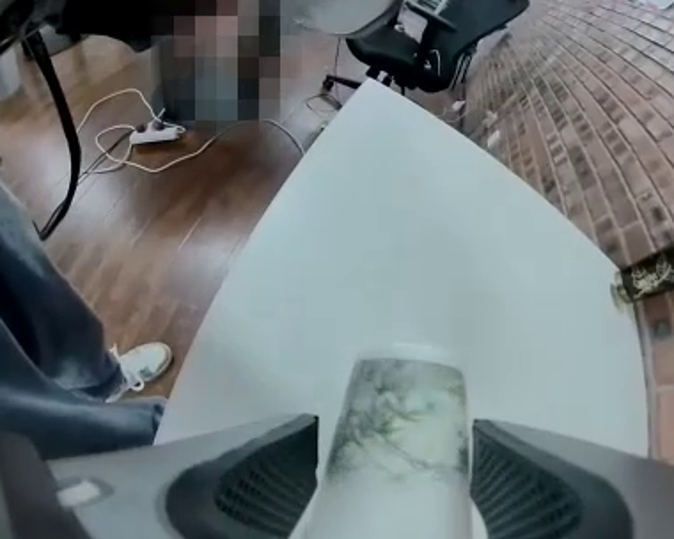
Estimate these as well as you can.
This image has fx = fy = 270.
- In this photo, does the point at (270, 484) lie less than 0.04 metres from the point the shot was taken from? Yes or no?
- no
- Depth to the point at (247, 123), please. Use m.
- Roughly 1.24 metres from the viewpoint.
- Guess how far the point at (419, 304) is from the lens. Use m.
- 0.19 metres.
- Of the point at (293, 396) and the point at (298, 305), which is a longer way from the camera?
- Farther: the point at (298, 305)
- Find the depth of the point at (396, 307). Use m.
- That's 0.19 metres.
